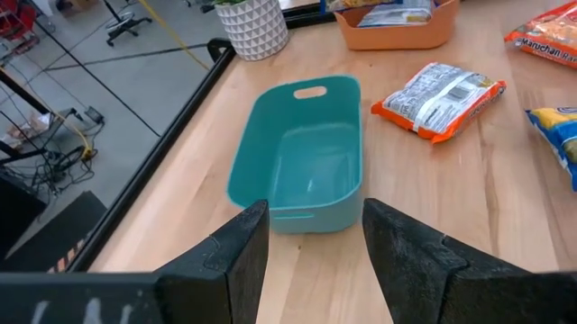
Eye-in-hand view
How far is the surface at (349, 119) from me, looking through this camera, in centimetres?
42.4

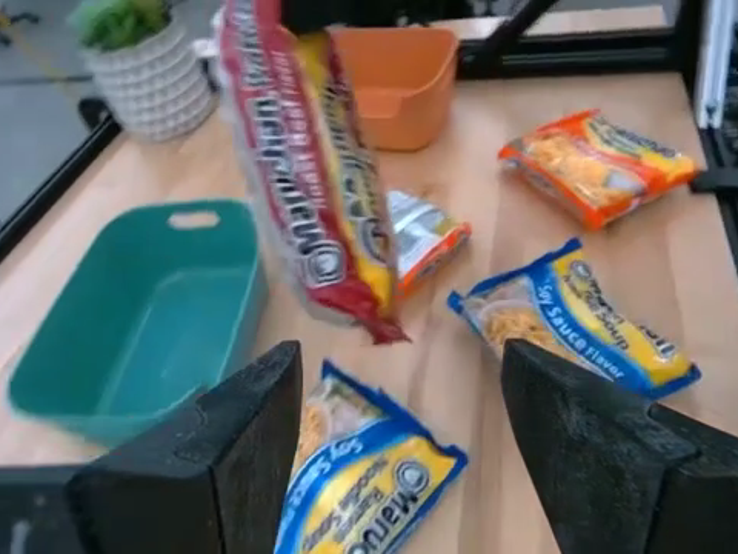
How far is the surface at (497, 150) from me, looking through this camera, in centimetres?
54.2

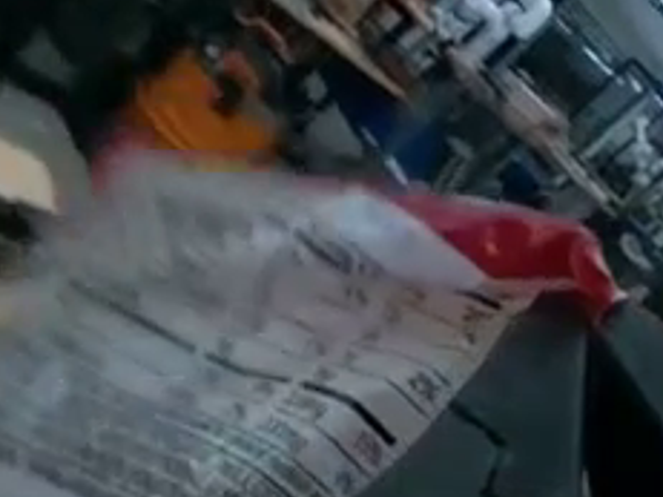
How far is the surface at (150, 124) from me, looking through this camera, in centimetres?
309.0

